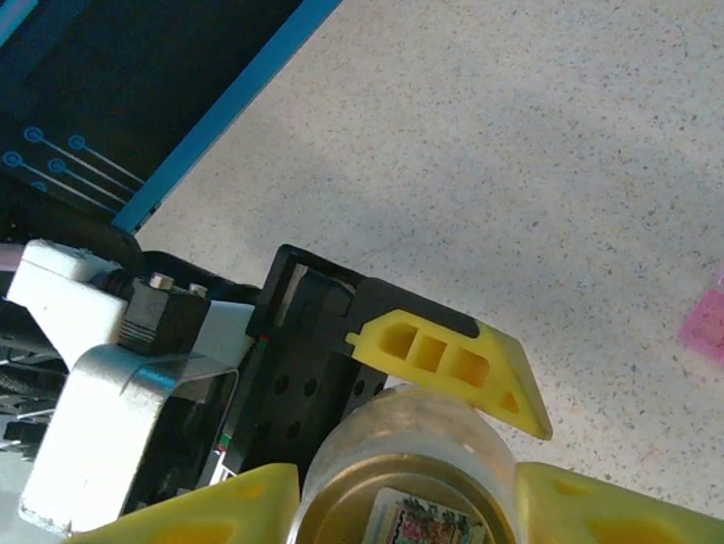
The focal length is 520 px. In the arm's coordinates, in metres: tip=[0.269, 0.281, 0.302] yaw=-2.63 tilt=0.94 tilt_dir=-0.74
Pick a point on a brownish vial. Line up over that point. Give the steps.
Brownish vial: pixel (401, 466)
Spot straight below the gripper: (407, 488)
Error right in the image ≈ 0.004 m
Error up in the image ≈ 0.003 m
Image right, in the arm's axes = (cos(yaw), sin(yaw)) = (cos(-2.63), sin(-2.63)) = (-0.872, -0.490)
Image up, in the arm's axes = (-sin(yaw), cos(yaw)) = (0.490, -0.872)
Move = error right × image right + error up × image up = 0.004 × (-0.872, -0.490) + 0.003 × (0.490, -0.872) = (-0.002, -0.005) m
New position = tip + move = (0.269, 0.281) + (-0.002, -0.005) = (0.267, 0.276) m
Length of the move = √((-0.002)² + (-0.005)²) = 0.005 m
Lined up to begin with (within 0.02 m)? 0.005 < 0.02, so yes
